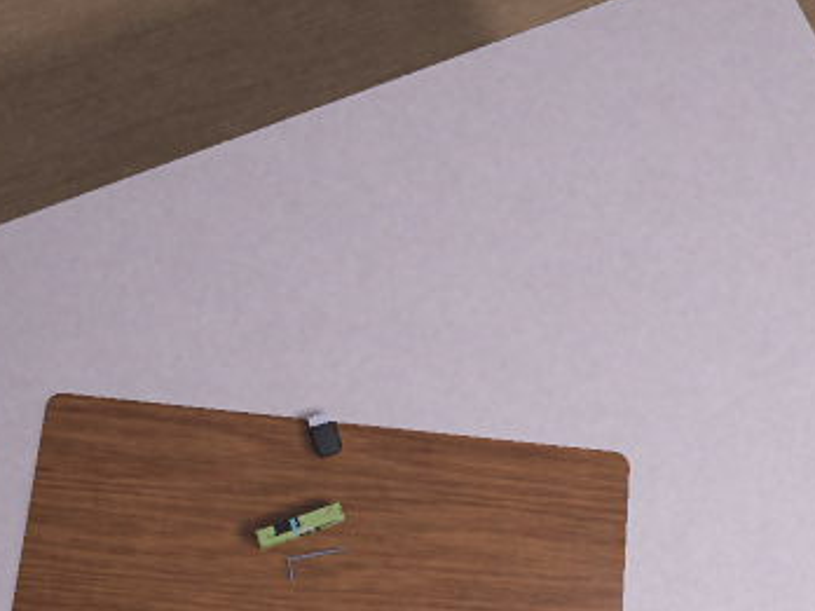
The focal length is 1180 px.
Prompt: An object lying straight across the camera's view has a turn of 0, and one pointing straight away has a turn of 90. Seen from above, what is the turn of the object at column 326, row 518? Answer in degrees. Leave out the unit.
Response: 20

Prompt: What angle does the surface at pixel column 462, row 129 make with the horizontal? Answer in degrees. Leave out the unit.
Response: 0

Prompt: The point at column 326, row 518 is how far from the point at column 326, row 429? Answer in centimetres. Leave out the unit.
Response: 9.2

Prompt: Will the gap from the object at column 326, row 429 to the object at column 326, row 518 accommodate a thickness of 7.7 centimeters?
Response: No

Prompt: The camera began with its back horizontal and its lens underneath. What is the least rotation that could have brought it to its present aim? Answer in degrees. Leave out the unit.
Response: 18

